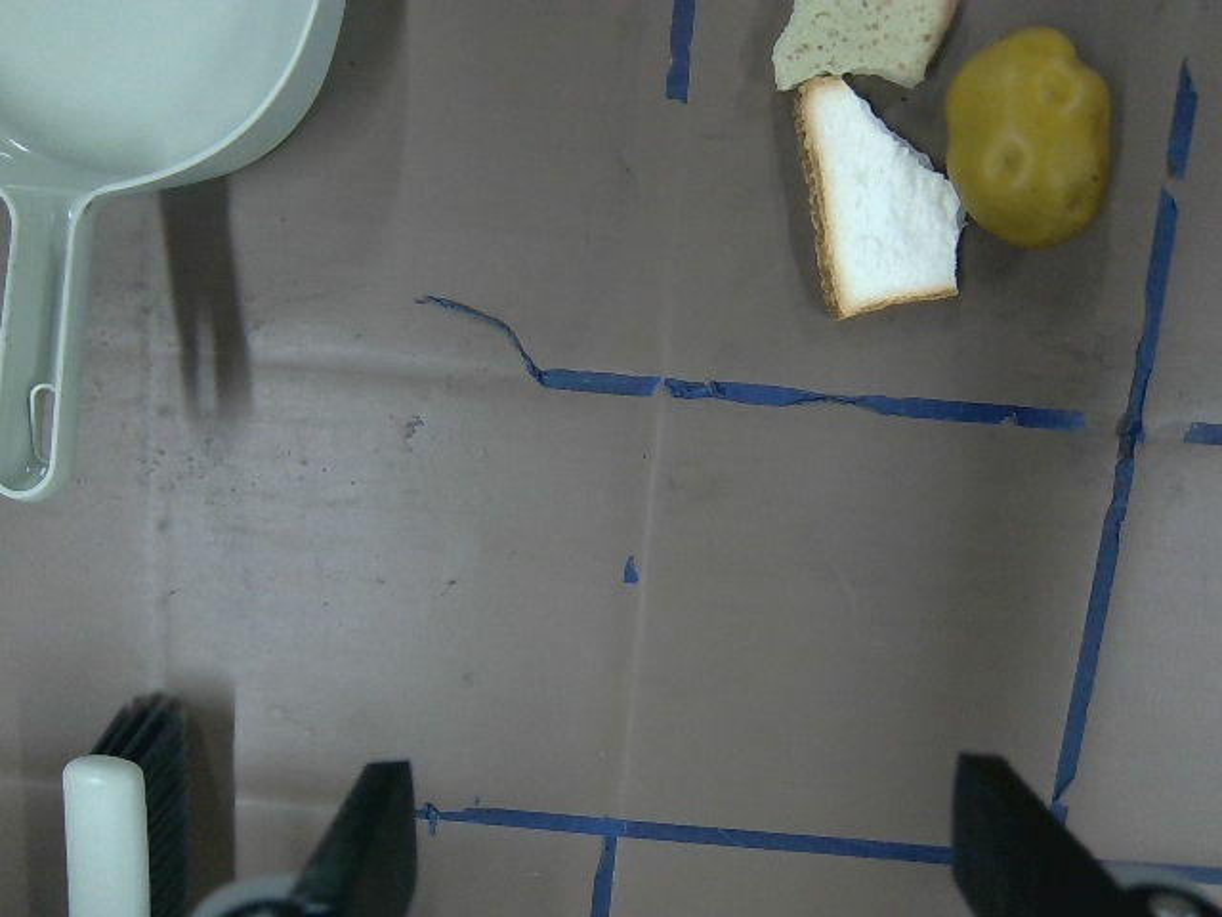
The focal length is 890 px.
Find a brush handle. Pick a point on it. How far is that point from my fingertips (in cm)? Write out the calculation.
Where the fingertips would meet: pixel (680, 778), depth ~ 16.0 cm
Brush handle: pixel (104, 788), depth ~ 41.9 cm
Ahead = object depth - fingertip depth = 41.9 - 16.0 = 25.9 cm
Right of the fingertips ~ -25.4 cm
Down from the fingertips ~ 9.9 cm
Distance = sqrt(ahead**2 + right**2 + down**2) = sqrt(25.9**2 + (-25.4)**2 + 9.9**2) = 37.6 cm
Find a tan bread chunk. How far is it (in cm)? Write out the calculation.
Pixel: (888, 39)
Edge pixels: (776, 44), (938, 44)
Apparent size = 938 - 776 = 162 px
Actual size ~ 7.3 cm
Depth = focal length * actual size / apparent size = 890 * 7.3 / 162 = 40.1 cm
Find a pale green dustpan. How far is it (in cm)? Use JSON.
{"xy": [128, 96], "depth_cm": 42.1}
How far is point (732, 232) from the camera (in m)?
0.427
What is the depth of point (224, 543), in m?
0.459
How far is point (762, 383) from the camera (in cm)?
43.8
